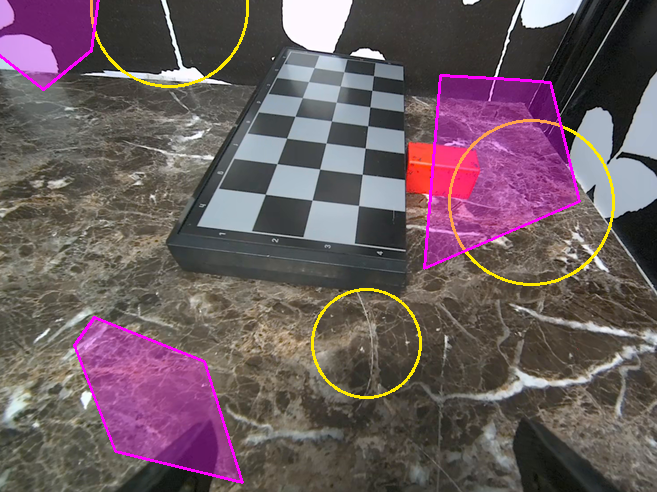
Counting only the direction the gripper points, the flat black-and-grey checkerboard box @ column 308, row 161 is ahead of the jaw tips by 17 cm.
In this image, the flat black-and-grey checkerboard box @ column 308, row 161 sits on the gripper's left.
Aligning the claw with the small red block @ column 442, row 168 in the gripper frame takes 6 cm right and 4 cm up.
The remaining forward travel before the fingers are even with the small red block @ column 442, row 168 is 19 cm.
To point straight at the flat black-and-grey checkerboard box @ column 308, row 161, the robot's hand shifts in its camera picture up.
